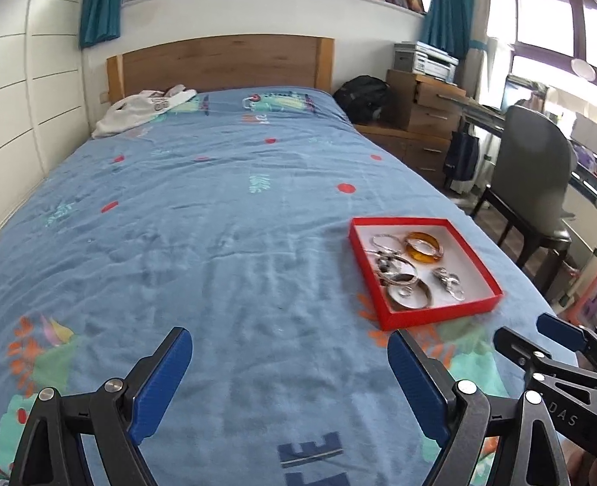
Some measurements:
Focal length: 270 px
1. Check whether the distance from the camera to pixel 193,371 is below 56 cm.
Yes
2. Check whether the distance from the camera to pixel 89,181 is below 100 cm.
Yes
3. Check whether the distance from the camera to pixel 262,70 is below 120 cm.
No
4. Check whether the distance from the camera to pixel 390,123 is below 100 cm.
No
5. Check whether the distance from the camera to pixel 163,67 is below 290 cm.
Yes
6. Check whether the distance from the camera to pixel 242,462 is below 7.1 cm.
No
